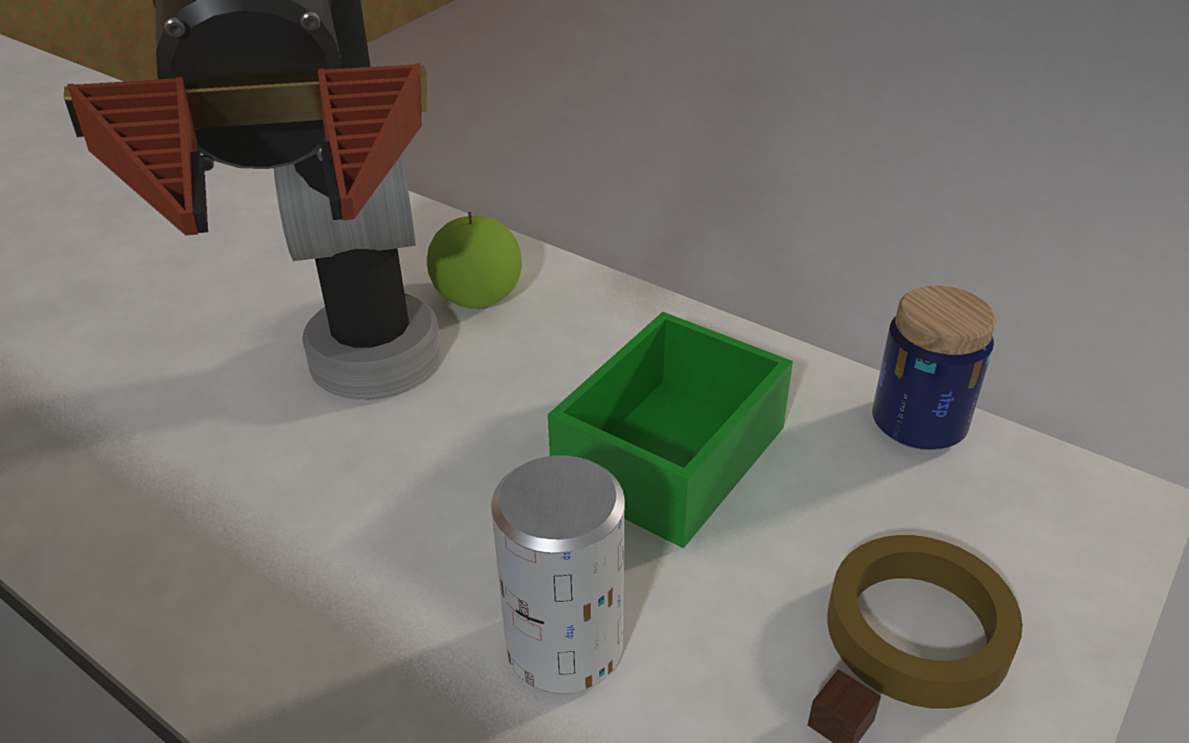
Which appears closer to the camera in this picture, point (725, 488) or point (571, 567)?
point (571, 567)

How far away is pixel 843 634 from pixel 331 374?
0.400 meters

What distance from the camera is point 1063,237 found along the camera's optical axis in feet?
8.504

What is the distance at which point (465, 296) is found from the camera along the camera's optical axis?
2.634 ft

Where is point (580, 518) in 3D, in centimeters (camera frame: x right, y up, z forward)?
(-0.7, -7.1, 48.3)

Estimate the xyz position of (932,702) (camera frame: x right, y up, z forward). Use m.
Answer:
(0.180, -0.176, 0.535)

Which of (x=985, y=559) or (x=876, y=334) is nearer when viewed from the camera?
(x=985, y=559)

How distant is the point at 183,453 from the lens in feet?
2.300

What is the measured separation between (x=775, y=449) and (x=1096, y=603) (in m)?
0.217

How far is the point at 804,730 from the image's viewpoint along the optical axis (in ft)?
1.735

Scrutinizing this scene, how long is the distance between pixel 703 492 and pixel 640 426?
0.343 feet

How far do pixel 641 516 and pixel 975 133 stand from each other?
9.229 feet

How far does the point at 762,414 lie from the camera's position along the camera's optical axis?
66.4 centimetres

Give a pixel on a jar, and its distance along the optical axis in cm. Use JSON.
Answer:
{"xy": [934, 367], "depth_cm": 64.6}

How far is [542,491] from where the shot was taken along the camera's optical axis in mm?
498

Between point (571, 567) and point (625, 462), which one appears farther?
point (625, 462)

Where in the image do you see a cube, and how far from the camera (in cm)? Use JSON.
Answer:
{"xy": [843, 710], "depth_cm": 50.9}

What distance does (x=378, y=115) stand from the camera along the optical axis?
27.1cm

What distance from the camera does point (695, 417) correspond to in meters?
0.721
